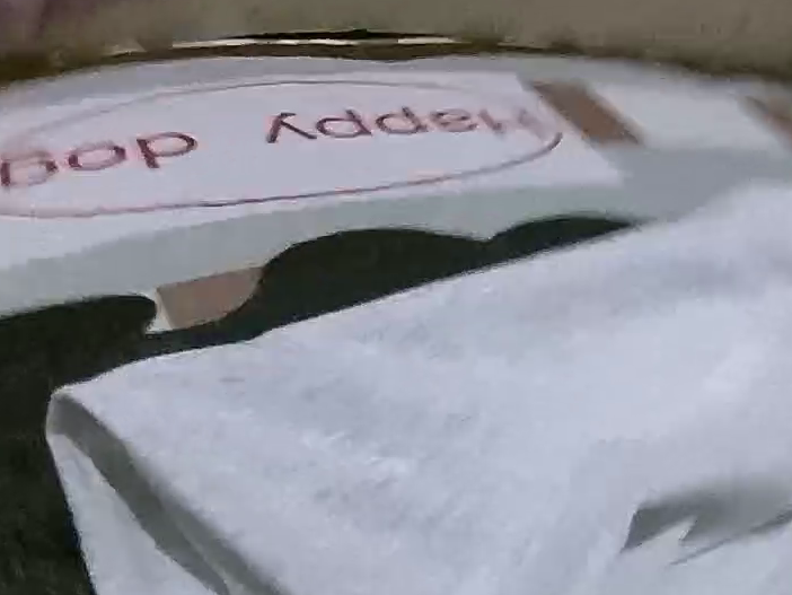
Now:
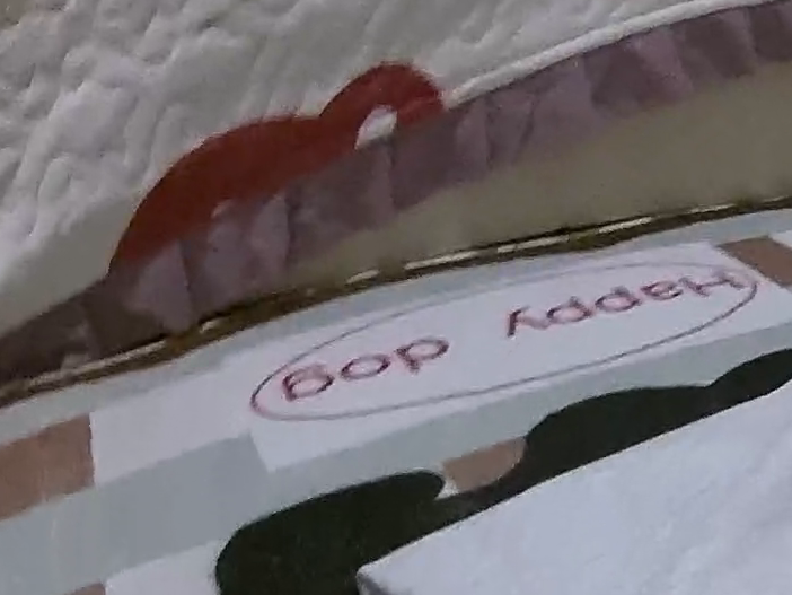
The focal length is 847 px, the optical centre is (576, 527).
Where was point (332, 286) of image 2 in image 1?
[82, 56]
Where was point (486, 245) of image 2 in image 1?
[267, 35]
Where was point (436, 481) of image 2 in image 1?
[149, 311]
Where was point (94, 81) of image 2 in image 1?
out of view
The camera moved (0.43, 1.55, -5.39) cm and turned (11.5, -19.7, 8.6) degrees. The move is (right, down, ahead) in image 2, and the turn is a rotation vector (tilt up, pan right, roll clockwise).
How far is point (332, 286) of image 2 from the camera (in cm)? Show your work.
In image 1: (82, 56)
Lens distortion: too large to triangulate
Estimated depth ~ 44.3 cm
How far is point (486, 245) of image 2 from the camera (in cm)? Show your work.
In image 1: (267, 35)
Lens distortion: too large to triangulate
Estimated depth ~ 48.0 cm
